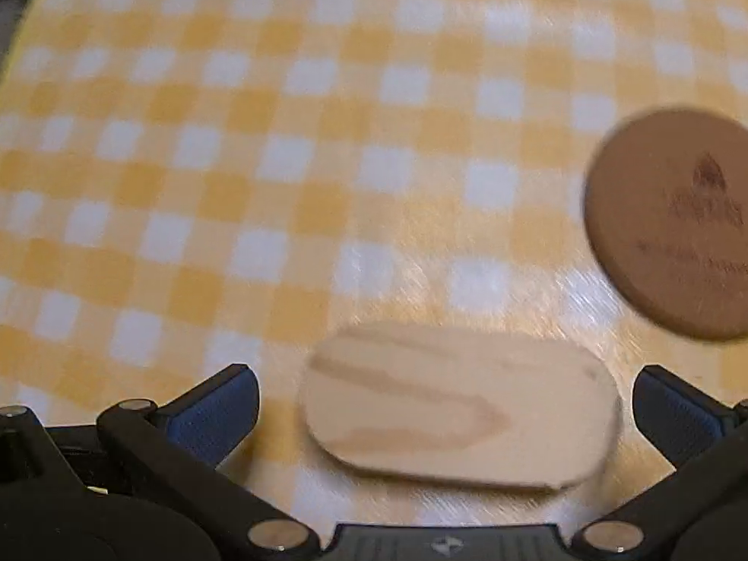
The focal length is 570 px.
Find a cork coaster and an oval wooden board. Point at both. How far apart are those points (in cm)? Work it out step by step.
Cork coaster: pixel (698, 220), depth ~ 19.9 cm
Oval wooden board: pixel (448, 405), depth ~ 15.6 cm
Difference across the image ~ 10.8 cm
Depth difference = 19.9 - 15.6 = 4.3 cm
Total distance = sqrt(difference across the image**2 + depth difference**2) = sqrt(10.8**2 + 4.3**2) = 11.6 cm
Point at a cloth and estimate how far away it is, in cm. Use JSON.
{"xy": [326, 75], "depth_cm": 22.8}
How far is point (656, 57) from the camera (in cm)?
23.8
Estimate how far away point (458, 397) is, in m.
0.16
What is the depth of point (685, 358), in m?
0.18
